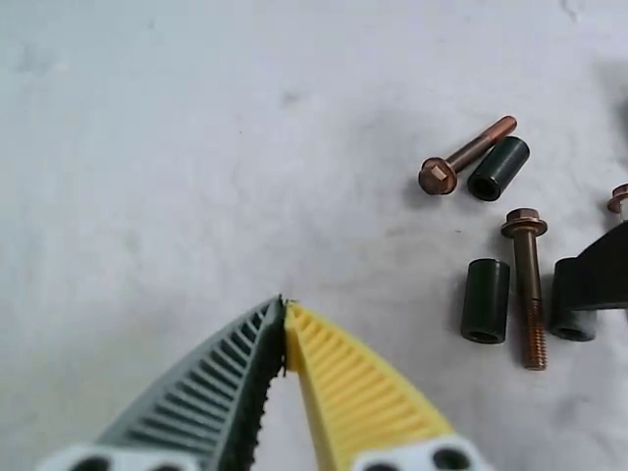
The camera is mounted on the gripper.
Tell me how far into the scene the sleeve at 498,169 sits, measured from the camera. Looks like 0.223 metres.
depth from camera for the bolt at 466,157 The camera is 0.232 metres from the bolt at 466,157.
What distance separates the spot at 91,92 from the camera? Estimated at 0.251 metres.
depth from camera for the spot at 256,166 That's 0.234 metres.
